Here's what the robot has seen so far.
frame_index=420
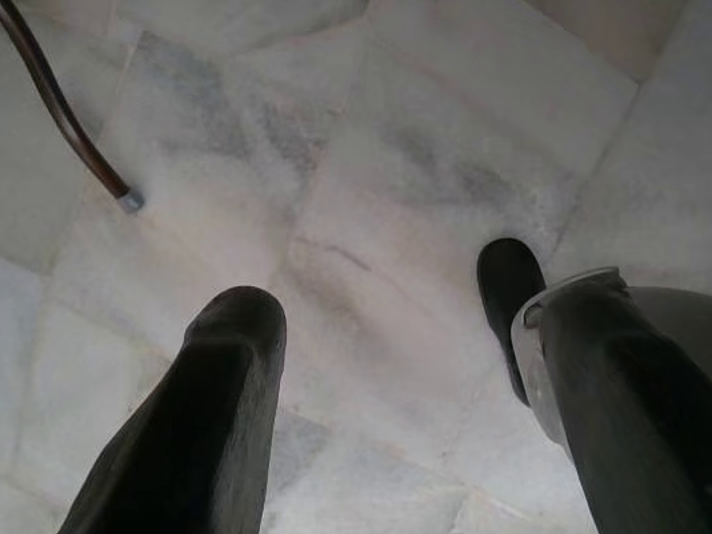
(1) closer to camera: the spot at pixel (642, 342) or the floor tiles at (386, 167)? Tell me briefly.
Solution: The spot at pixel (642, 342).
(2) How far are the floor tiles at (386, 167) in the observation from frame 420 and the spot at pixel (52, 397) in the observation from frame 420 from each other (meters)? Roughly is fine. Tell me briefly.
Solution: Roughly 0.53 m in a straight line.
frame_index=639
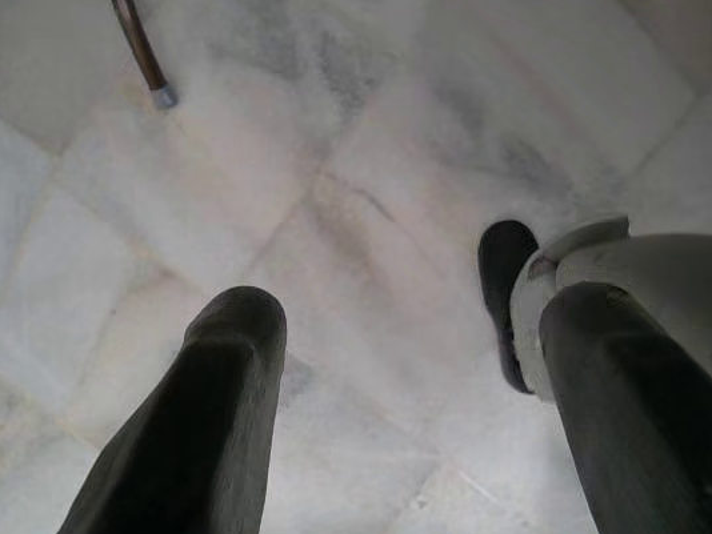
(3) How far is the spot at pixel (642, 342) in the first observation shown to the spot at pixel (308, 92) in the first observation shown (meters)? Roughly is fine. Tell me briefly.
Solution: ~0.60 m
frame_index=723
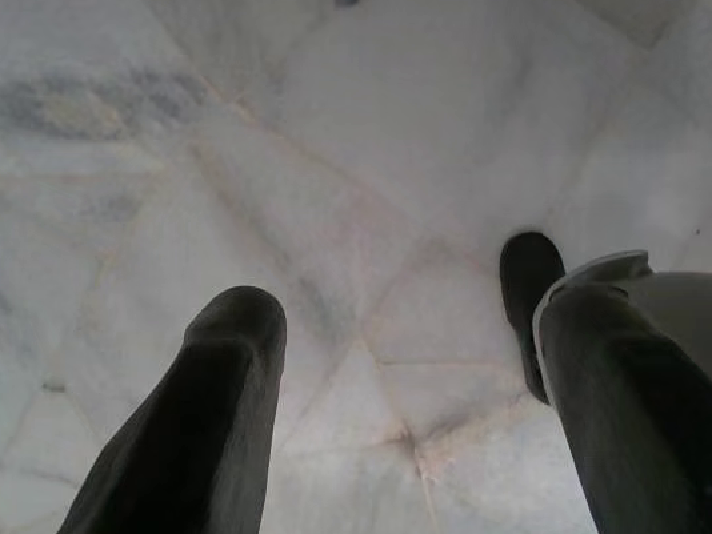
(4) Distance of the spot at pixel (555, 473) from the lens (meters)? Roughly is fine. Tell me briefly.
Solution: The spot at pixel (555, 473) sits about 0.59 m away.
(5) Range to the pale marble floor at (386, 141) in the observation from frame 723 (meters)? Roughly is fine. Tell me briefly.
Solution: Its depth is about 0.59 m.
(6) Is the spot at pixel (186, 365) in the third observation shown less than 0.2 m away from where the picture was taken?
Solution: Yes.
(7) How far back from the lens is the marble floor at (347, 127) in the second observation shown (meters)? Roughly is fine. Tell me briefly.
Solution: Somewhere near 0.61 m.
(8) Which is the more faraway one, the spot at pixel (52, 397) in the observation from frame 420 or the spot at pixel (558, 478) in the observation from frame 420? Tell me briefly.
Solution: My answer is the spot at pixel (52, 397) in the observation from frame 420.
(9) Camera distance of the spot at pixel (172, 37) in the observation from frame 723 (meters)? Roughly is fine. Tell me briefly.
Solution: About 0.62 m from the camera.
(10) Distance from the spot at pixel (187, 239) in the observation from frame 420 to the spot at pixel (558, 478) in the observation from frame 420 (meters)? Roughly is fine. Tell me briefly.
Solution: Roughly 0.52 m.
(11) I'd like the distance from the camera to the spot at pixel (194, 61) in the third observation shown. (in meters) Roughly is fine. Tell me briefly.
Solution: About 0.62 m from the camera.
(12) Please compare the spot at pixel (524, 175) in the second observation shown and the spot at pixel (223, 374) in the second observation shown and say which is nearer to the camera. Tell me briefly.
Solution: The spot at pixel (223, 374) in the second observation shown is closer.
